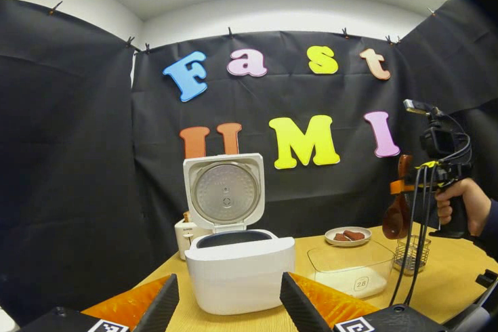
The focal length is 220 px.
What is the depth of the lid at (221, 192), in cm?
61.8
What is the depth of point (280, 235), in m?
1.022
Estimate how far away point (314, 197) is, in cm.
101.2
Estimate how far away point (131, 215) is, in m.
0.976
